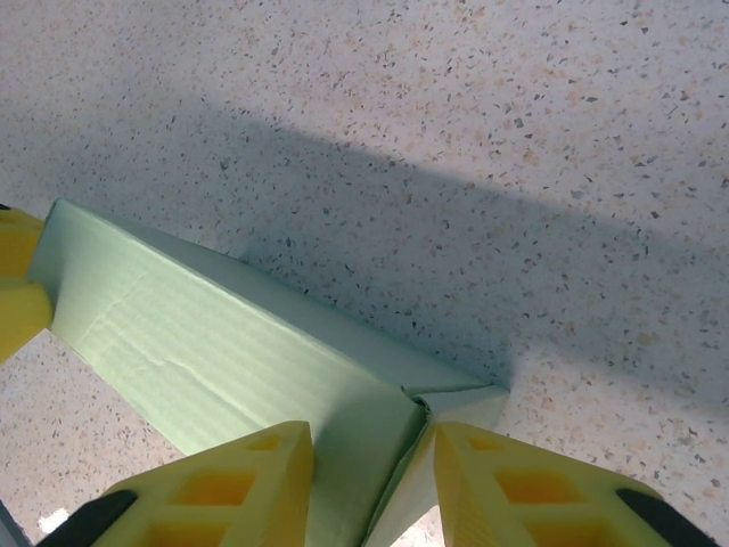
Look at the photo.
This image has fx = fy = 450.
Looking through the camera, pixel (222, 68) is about 11.0 inches away.
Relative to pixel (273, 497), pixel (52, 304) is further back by 3.2 inches.
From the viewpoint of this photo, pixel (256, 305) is 4.4 inches away.
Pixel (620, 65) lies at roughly 6.8 inches from the camera.
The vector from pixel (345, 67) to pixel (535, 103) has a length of 4.0 inches.
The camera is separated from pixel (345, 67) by 9.2 inches.
